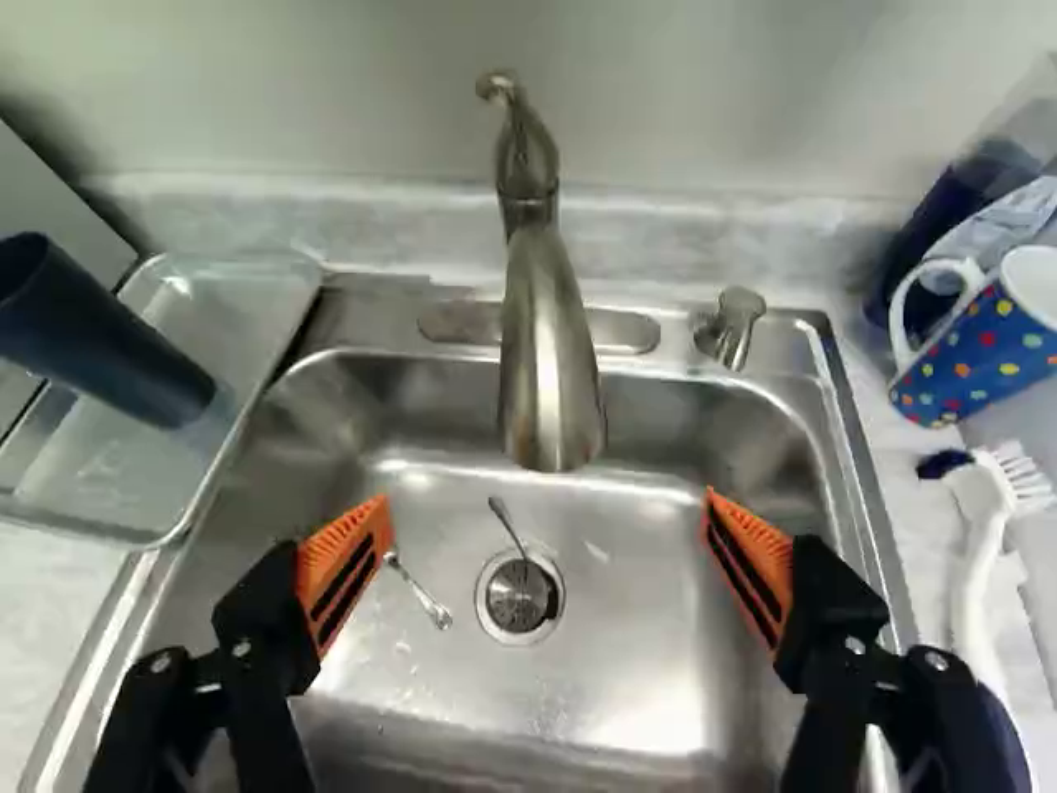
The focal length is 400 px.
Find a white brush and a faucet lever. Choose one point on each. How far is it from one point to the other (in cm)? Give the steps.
White brush: pixel (978, 552), depth ≈ 30.9 cm
Faucet lever: pixel (527, 159), depth ≈ 26.4 cm
Difference in the image plane ≈ 46.2 cm
Depth difference = 30.9 - 26.4 = 4.5 cm
Straight-line distance = √(difference in the image plane² + depth difference²) = √(46.2² + 4.5²) = 46.4 cm
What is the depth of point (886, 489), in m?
0.338
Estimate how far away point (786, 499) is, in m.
0.385
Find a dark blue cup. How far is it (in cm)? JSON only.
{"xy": [116, 349], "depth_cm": 30.3}
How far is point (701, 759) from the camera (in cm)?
38.9
